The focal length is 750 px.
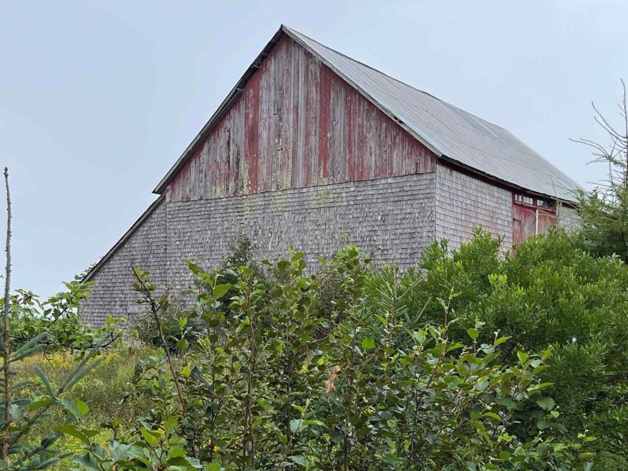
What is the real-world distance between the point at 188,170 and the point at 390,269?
16.5 metres

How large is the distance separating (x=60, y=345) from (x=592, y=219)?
262 inches

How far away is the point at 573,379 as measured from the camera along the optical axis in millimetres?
5677

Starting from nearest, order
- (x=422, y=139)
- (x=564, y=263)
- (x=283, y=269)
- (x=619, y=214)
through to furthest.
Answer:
1. (x=283, y=269)
2. (x=564, y=263)
3. (x=619, y=214)
4. (x=422, y=139)

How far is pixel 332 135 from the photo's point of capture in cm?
1882

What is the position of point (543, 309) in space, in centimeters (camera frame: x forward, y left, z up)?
(604, -175, -58)

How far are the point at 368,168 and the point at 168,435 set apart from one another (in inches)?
617

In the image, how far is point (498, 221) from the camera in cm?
2009

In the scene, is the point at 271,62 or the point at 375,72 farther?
the point at 375,72

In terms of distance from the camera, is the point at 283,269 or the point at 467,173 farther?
the point at 467,173

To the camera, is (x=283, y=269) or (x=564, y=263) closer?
(x=283, y=269)

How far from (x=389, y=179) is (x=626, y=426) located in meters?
12.5

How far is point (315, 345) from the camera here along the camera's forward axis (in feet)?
12.8

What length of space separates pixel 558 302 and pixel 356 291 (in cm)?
280

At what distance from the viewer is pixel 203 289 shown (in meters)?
4.23

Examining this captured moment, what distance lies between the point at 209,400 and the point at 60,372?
828 cm

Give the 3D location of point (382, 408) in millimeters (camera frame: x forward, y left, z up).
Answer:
(3665, -330, -841)

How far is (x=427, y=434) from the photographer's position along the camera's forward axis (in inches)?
144

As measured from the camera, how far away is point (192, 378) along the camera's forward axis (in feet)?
11.6

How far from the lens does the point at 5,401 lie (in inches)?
87.3

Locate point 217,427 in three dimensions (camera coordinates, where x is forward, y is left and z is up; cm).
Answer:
(334, 44, -87)

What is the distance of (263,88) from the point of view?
19.7m

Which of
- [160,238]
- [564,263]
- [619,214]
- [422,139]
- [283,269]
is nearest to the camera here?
[283,269]
